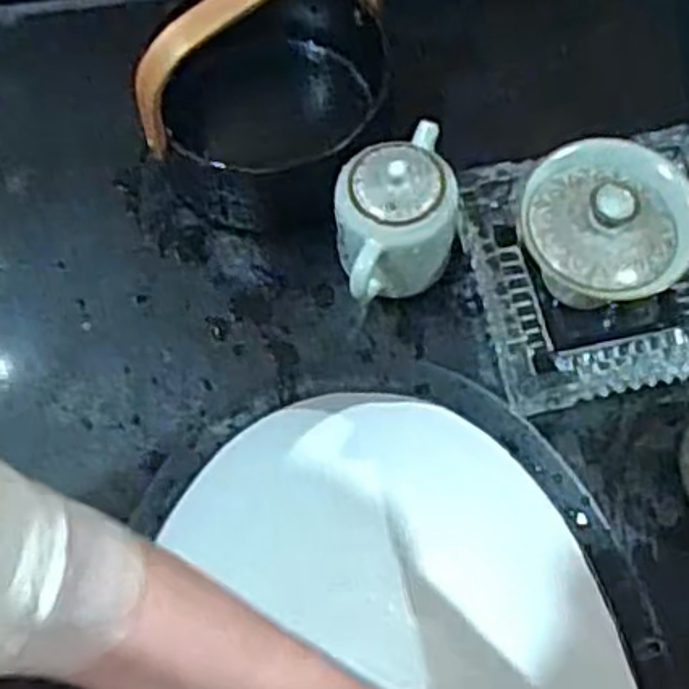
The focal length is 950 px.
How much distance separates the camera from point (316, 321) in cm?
58.6

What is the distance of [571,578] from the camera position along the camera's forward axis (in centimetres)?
68.4

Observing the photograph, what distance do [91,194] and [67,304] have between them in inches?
3.18

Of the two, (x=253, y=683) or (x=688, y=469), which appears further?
(x=688, y=469)

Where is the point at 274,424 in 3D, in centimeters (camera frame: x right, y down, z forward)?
(-4.7, 5.4, 63.0)

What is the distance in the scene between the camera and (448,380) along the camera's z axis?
0.57 metres

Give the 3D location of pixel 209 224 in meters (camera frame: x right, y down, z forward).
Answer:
(-0.086, -0.076, 0.610)

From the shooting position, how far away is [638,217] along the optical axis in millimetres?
513

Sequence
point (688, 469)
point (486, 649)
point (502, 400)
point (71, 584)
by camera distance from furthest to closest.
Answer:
point (486, 649) → point (502, 400) → point (688, 469) → point (71, 584)

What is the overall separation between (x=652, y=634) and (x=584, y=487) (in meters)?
0.09

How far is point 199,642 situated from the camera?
376 millimetres

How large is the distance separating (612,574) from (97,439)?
305 mm

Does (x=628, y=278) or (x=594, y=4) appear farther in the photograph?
(x=594, y=4)

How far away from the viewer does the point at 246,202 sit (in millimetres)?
609

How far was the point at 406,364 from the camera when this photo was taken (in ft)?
1.87

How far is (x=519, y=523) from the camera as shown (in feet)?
2.31

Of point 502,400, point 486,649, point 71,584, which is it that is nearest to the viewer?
point 71,584

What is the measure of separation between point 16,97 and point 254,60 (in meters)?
0.17

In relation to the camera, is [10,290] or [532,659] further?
[532,659]

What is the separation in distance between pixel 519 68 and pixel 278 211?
0.20 metres

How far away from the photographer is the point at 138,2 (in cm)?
68.4

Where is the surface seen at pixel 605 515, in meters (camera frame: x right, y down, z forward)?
(0.147, 0.096, 0.531)
